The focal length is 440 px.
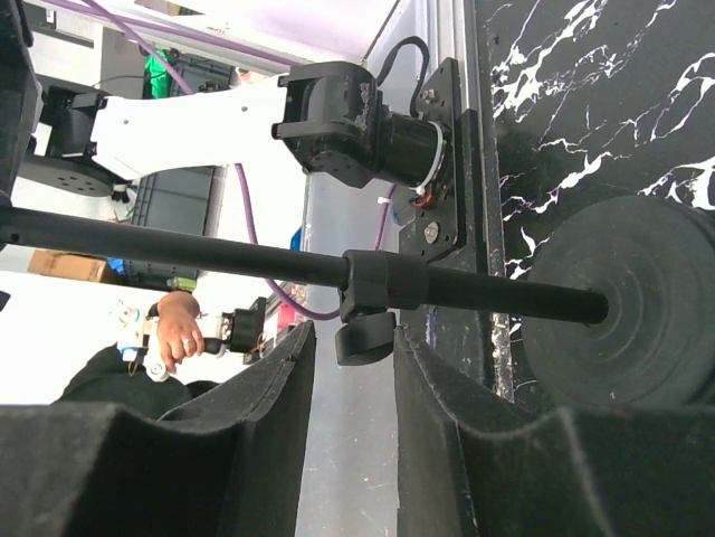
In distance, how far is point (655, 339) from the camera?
195mm

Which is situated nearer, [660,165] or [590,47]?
[660,165]

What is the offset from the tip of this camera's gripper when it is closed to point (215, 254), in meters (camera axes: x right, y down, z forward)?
(-0.047, -0.026, 0.000)

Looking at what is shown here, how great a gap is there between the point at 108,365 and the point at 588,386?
1126 mm

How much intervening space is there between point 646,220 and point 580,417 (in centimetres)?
21.0

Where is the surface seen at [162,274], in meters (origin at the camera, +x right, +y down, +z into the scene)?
(-0.948, 0.008, 2.116)

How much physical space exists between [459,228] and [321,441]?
39.4 centimetres

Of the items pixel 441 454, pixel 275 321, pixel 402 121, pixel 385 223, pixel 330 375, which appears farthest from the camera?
pixel 275 321

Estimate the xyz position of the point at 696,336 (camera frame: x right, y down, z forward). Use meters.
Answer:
(0.142, 0.027, 0.182)

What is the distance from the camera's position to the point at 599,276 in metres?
0.222

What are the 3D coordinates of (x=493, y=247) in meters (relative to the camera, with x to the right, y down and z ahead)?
(0.104, -0.019, 0.336)

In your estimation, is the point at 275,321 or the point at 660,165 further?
the point at 275,321

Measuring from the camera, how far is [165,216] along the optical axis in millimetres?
2123

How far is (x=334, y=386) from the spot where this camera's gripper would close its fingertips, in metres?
0.471

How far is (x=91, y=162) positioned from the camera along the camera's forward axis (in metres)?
0.407

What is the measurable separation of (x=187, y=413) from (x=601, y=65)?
291 millimetres

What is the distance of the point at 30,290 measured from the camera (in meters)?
1.804

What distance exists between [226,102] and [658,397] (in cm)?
36.4

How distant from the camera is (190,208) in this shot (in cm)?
217.3

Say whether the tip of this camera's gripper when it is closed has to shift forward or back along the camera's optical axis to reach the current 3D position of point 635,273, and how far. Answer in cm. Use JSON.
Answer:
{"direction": "forward", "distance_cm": 5.6}

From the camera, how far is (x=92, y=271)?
2031 mm

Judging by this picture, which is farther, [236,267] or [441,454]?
[236,267]

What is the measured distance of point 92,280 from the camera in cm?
200.4

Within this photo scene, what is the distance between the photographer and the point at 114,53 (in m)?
0.789

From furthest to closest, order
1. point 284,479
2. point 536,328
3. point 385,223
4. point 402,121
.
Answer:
point 385,223 → point 402,121 → point 536,328 → point 284,479

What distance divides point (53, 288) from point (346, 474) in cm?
184.9

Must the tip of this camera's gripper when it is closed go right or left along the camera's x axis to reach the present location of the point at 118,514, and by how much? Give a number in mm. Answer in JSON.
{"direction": "left", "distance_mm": 17}
